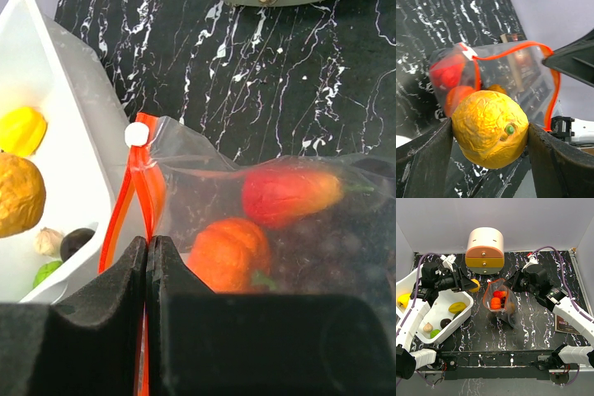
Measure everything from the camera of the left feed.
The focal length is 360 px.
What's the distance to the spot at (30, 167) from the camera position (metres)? It's about 0.219 metres away.
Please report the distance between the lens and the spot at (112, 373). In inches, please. 2.6 inches, roughly.
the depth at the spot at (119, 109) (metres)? Depth: 0.515 metres.
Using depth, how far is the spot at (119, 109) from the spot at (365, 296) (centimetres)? Roughly 38.9 centimetres.
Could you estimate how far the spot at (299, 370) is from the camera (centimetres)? Roughly 3.0 centimetres from the viewpoint.
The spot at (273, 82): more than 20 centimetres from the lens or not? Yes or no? yes
